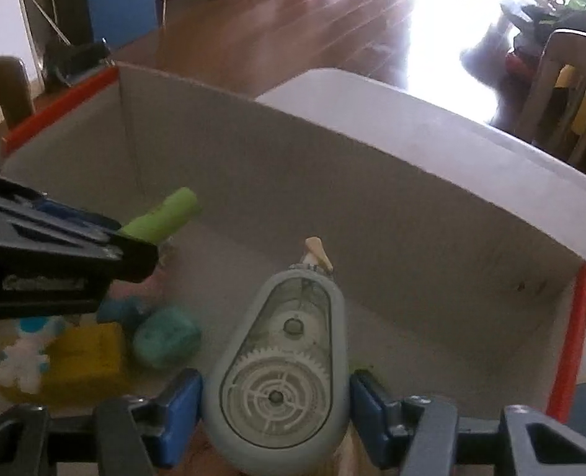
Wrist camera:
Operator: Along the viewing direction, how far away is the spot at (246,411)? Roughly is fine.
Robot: 0.12 m.
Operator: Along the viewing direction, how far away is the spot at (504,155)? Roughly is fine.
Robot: 0.40 m.
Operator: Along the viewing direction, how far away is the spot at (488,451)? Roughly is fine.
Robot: 0.08 m.
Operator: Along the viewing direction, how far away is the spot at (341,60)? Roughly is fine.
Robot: 2.05 m.
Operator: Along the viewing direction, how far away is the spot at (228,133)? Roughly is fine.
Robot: 0.25 m.
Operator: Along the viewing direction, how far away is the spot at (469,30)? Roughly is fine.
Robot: 2.50 m.
